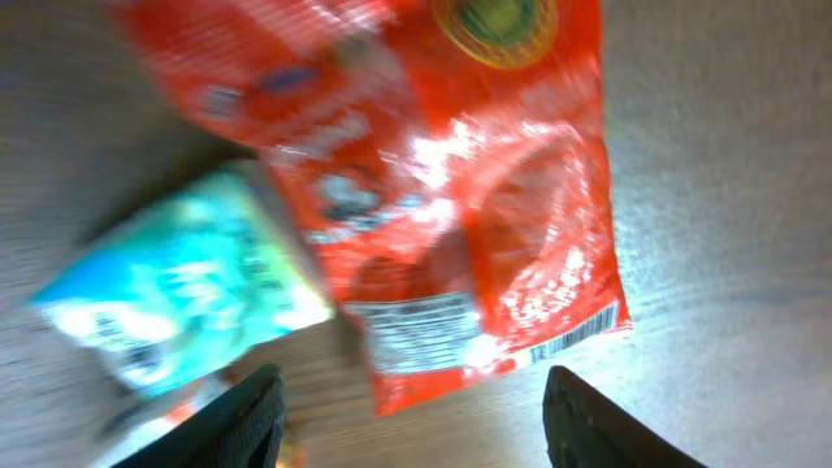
If this image were shown on a transparent display and viewed from its back, is the orange pack to the right or left of the barcode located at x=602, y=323?
A. left
B. right
Answer: B
Which direction, left or right from the camera's perspective, does the barcode travel if someone pushes it directly toward the orange pack?
A. left
B. right
Answer: A
Does `assert z(the orange pack) <= z(the barcode)` pass, with z the distance along the camera's optical axis?
A. yes
B. no
Answer: A
If both were identical tools, which would look larger to this wrist camera, the barcode or the orange pack?
A. the orange pack
B. the barcode
Answer: A
